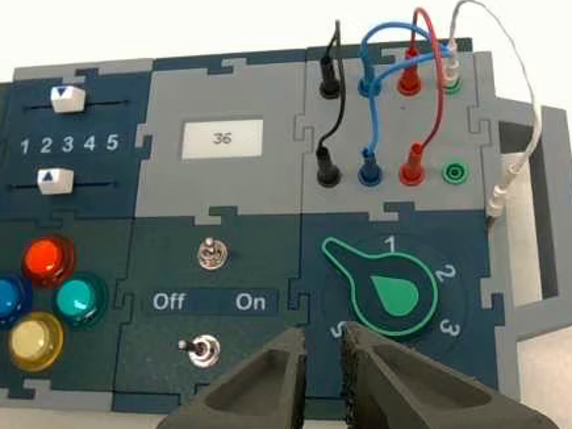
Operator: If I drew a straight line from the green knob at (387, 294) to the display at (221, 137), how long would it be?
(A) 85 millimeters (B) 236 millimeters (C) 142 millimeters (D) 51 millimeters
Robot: (C) 142 millimeters
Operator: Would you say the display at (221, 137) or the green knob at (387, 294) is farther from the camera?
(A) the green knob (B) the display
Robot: (B) the display
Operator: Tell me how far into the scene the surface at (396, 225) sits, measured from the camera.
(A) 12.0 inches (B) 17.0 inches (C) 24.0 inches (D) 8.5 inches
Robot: (A) 12.0 inches
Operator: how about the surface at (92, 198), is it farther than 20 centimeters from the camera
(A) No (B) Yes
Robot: (B) Yes
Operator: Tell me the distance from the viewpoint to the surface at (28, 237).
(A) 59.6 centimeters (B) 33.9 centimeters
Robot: (B) 33.9 centimeters
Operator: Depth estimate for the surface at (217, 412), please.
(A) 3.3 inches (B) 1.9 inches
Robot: (A) 3.3 inches
